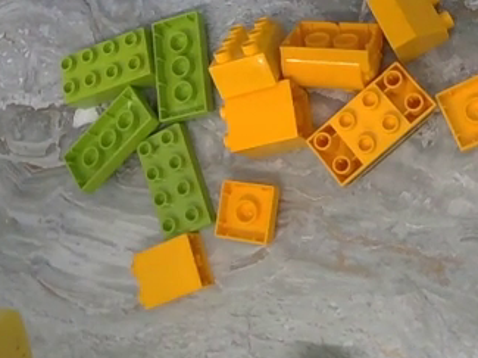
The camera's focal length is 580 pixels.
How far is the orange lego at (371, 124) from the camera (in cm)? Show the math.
Actual size ≈ 6.4 cm
Opposite edges: (325, 165), (417, 84)
Apparent size = √((417 − 325)² + (165 − 84)²) = 123 px
Distance = focal length × actual size ÷ apparent size = 580 × 6.4 ÷ 123 = 30.2 cm
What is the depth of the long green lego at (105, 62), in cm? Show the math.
Actual size ≈ 3.4 cm
Opposite edges: (99, 42), (117, 94)
Apparent size = √((117 − 99)² + (94 − 42)²) = 55 px
Distance = focal length × actual size ÷ apparent size = 580 × 3.4 ÷ 55 = 35.9 cm
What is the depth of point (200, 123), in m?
0.348
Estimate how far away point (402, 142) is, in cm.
30.3
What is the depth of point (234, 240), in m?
0.327
